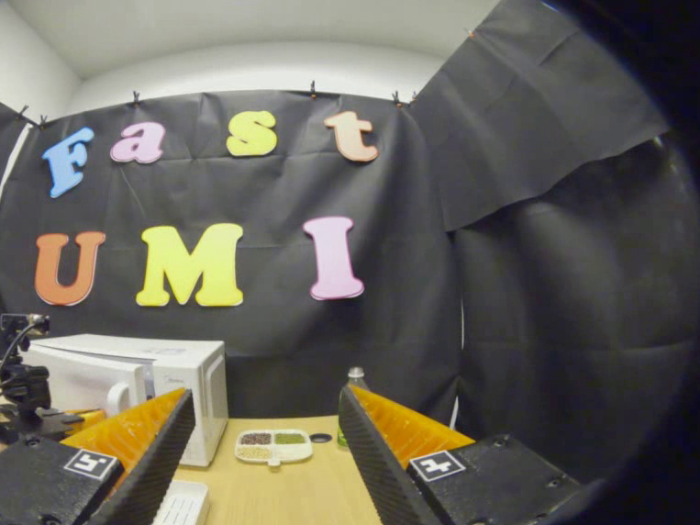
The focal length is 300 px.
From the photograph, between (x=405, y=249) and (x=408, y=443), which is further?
(x=405, y=249)

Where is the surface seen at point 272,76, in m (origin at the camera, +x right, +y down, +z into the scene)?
(-0.295, -1.065, 1.168)

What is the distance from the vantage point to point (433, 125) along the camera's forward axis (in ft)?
3.424

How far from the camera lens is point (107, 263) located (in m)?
0.731

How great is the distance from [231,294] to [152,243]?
33.5 cm

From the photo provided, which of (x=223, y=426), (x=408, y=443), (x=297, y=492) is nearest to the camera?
(x=408, y=443)

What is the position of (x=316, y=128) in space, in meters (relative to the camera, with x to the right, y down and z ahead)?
(-0.098, -0.603, 1.066)

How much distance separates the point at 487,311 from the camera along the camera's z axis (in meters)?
0.840

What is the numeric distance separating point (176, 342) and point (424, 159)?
112.7 cm

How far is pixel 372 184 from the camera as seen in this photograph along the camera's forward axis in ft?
3.346

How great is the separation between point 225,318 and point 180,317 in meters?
0.145

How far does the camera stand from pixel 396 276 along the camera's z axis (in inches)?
38.45

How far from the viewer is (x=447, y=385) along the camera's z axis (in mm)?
897

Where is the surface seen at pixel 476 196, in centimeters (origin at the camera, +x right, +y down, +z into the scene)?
(43.0, -23.7, 88.2)

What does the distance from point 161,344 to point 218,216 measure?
0.513 meters

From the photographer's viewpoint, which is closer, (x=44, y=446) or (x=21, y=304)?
(x=44, y=446)

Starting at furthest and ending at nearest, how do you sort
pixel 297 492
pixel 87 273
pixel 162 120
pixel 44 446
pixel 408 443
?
1. pixel 162 120
2. pixel 87 273
3. pixel 297 492
4. pixel 408 443
5. pixel 44 446

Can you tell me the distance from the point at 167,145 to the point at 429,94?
3.605 feet

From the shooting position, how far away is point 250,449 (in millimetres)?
479

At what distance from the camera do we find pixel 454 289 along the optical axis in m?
0.968

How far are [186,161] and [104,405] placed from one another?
946mm

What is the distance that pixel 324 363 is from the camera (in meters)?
0.862

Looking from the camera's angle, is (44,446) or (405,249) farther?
(405,249)
